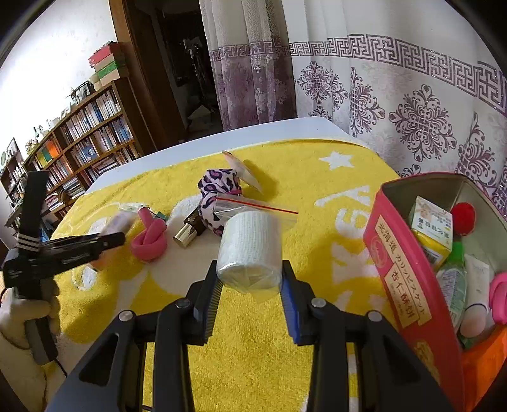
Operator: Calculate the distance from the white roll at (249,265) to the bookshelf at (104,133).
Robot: 172.0cm.
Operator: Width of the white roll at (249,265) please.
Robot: 3.5cm.
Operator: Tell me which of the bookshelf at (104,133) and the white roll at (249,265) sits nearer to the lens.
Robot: The white roll.
